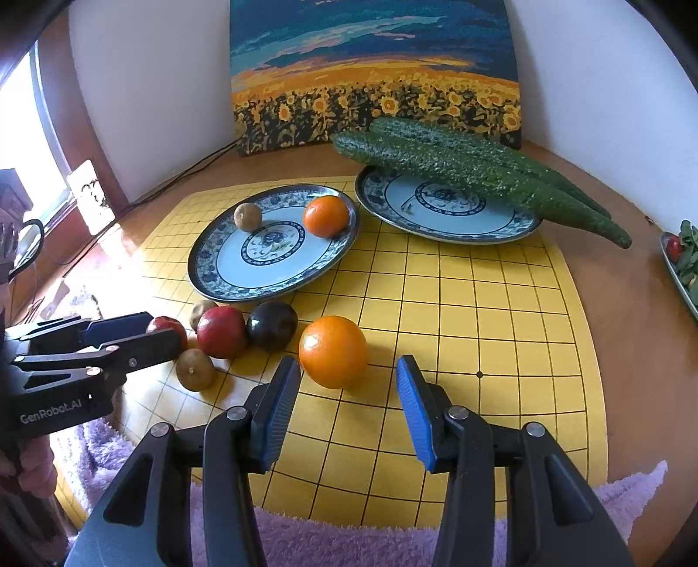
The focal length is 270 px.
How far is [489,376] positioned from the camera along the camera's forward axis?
12.3cm

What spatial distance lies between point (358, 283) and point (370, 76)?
1.161 feet

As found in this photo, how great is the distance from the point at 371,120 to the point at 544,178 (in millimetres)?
286

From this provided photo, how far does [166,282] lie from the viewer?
0.685 feet

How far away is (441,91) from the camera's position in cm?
30.5

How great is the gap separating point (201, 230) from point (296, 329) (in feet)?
0.615

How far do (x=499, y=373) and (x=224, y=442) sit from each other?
13.1 cm

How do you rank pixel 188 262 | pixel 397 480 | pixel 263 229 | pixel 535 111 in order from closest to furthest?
pixel 397 480 → pixel 188 262 → pixel 263 229 → pixel 535 111

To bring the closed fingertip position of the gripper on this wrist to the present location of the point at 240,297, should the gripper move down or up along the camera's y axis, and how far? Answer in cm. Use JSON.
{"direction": "up", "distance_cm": 3.4}

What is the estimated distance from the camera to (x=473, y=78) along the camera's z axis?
0.915 feet

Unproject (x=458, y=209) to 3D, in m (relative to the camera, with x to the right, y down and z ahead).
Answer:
(0.093, -0.072, 0.210)

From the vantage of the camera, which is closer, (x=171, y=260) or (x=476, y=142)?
(x=476, y=142)

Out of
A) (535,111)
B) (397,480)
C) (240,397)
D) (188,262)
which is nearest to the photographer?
(397,480)

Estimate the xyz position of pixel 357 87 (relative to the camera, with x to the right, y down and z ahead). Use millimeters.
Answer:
(12, -319, 326)

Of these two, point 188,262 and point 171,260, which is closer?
point 188,262

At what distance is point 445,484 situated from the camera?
0.304ft

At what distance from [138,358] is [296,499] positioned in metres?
0.107

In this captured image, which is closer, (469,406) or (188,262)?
(469,406)

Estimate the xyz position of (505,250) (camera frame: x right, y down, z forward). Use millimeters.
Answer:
(120, -33, 180)

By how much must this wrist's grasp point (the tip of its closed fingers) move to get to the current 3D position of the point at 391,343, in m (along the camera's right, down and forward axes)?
(0.022, -0.009, 0.016)

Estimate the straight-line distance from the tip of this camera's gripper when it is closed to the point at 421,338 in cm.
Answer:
4.3

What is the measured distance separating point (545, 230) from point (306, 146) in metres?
0.363

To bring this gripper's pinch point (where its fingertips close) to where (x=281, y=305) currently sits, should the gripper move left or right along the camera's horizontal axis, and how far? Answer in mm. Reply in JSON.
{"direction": "left", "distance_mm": 39}

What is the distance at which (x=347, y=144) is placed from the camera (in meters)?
0.235

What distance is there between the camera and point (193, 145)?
0.432m

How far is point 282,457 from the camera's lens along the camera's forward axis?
0.110 m

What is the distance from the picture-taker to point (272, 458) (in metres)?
0.067
